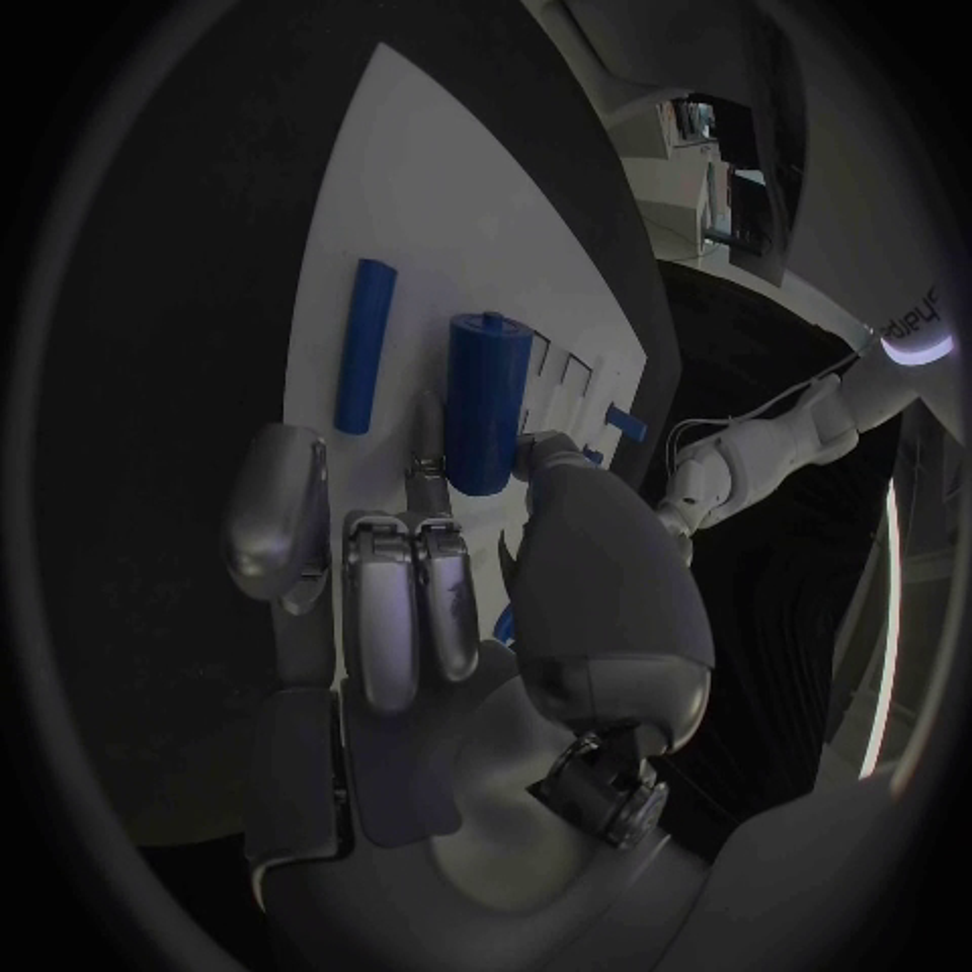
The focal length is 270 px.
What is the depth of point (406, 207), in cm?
8.3
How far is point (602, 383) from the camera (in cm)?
23.6
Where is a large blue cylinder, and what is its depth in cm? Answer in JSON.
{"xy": [487, 353], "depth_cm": 9.4}
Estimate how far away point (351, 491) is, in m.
0.119
